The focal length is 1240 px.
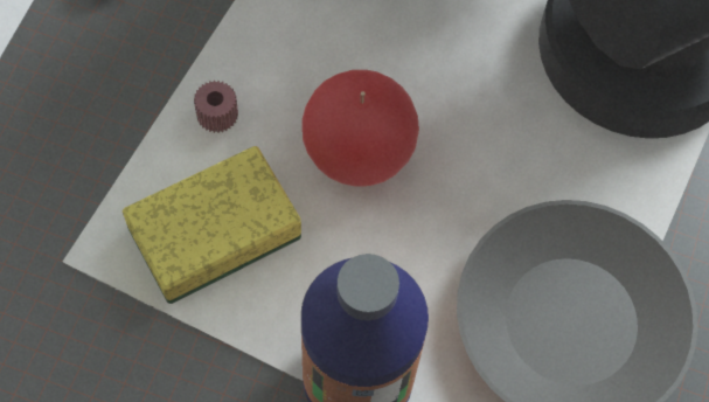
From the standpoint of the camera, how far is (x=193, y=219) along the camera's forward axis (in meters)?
0.758

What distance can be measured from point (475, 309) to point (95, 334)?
231mm

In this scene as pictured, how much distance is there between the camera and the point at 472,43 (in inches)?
33.40

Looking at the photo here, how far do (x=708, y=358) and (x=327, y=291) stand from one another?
27.3 centimetres

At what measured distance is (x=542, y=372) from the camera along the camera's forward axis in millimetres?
749

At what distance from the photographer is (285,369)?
2.459ft

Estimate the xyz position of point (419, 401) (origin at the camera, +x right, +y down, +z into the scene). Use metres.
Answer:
(0.039, 0.120, 0.744)

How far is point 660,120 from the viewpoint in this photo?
2.608 ft

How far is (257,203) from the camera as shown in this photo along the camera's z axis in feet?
2.504

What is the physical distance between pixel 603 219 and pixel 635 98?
0.084m

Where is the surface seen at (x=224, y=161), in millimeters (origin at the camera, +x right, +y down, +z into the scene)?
(-81, -24, 774)

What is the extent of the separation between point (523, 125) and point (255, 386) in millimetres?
248

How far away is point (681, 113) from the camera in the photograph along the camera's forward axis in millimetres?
793

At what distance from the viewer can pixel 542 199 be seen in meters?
0.801

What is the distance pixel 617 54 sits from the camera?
29.72 inches

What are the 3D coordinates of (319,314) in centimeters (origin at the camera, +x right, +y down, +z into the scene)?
(-1.8, 5.8, 63.0)
